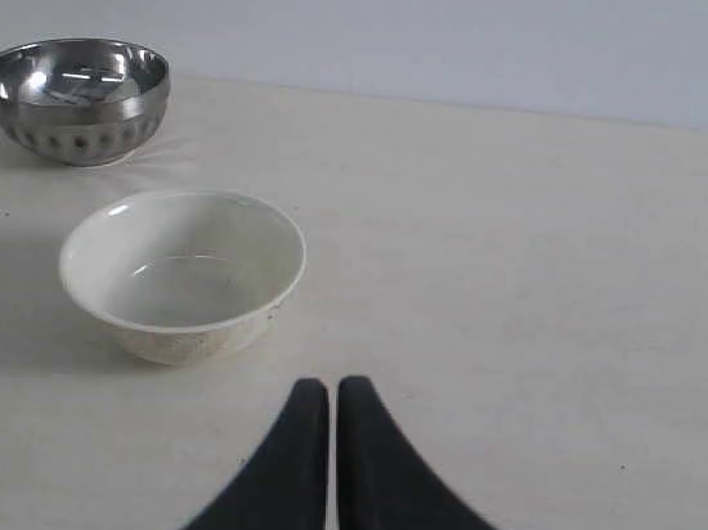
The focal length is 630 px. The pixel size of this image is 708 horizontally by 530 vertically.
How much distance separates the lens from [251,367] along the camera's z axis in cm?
35.3

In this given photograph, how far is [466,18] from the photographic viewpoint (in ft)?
2.06

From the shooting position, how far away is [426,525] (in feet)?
0.23

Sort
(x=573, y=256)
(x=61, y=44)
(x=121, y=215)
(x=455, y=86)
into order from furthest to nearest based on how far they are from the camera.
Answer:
(x=455, y=86)
(x=61, y=44)
(x=573, y=256)
(x=121, y=215)

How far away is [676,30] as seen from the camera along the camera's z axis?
62.8 centimetres

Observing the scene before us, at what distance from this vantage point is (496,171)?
0.57 meters

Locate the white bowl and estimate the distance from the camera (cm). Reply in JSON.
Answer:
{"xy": [183, 273], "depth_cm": 39.7}

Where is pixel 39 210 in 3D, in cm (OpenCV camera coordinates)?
(-22.4, -3.9, 44.9)

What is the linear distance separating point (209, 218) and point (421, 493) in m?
0.34

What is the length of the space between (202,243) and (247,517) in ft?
1.12

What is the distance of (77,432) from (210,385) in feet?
0.22

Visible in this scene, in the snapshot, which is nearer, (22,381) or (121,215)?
(22,381)

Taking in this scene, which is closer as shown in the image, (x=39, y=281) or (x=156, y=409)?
(x=156, y=409)

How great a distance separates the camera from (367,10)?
62.6cm

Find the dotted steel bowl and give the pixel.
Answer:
(76,97)

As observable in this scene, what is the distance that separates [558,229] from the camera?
1.657 feet

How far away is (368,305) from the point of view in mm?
406

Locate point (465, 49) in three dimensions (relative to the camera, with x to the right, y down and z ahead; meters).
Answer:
(0.113, -0.220, 0.648)

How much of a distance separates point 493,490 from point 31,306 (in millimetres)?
276
